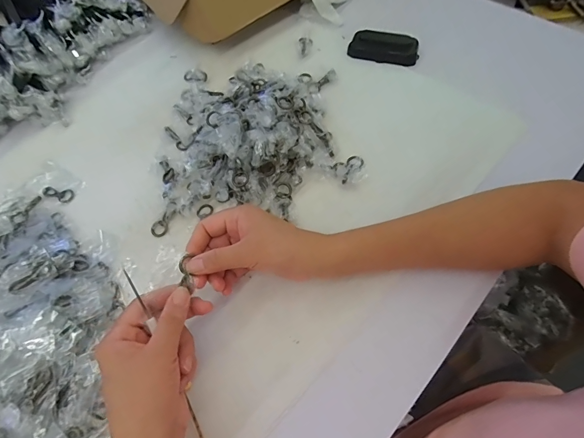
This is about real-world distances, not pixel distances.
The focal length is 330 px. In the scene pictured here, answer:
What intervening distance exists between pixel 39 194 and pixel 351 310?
0.48 m

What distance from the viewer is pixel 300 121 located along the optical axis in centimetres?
46.4

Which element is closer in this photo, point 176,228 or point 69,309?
point 69,309

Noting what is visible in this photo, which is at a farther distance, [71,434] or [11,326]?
[11,326]

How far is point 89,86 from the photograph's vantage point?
0.59m

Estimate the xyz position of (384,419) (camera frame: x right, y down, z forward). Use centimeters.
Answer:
(8.9, 19.2, 32.0)

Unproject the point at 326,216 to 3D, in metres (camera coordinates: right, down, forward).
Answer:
(0.045, -0.004, 0.437)

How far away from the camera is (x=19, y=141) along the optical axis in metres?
0.56

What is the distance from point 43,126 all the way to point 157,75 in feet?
0.68

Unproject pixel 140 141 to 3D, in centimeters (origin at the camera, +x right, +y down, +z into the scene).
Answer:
(-23.4, -12.0, 51.6)

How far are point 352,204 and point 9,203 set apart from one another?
49.0 cm

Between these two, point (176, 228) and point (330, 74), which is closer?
point (176, 228)

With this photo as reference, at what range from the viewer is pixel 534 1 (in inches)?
21.67

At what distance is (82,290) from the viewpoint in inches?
15.64

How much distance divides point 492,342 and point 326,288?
0.30 meters

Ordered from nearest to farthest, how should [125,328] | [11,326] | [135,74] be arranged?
[125,328] < [11,326] < [135,74]

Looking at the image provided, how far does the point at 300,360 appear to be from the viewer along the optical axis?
1.152 ft

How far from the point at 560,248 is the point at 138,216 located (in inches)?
19.28

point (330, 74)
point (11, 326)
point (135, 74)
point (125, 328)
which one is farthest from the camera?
point (135, 74)

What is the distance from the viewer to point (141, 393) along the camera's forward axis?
270 millimetres

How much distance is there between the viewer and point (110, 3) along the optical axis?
24.46 inches

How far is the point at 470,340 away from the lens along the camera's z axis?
1.577 ft

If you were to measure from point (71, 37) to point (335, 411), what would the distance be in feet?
2.36
